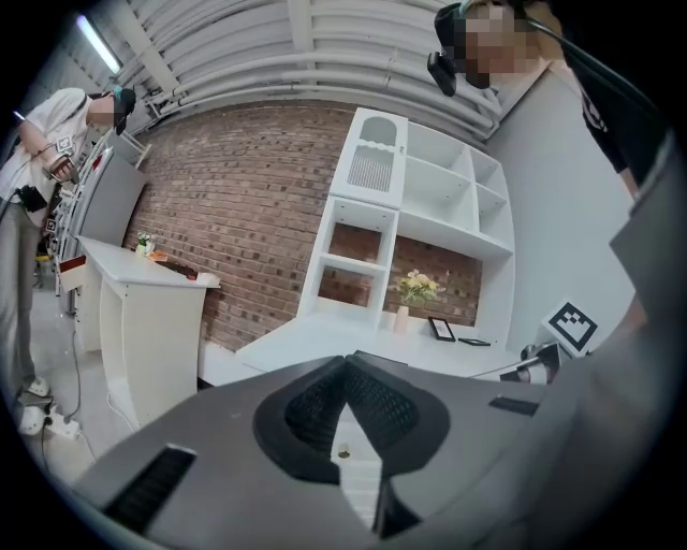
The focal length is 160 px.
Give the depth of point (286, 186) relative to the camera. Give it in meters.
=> Depth: 0.934 m.
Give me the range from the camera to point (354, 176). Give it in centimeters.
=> Around 61.8 cm.
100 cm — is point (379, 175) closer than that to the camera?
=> Yes
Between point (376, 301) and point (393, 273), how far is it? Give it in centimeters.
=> The distance is about 32.9 cm.
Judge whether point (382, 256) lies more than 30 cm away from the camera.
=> Yes
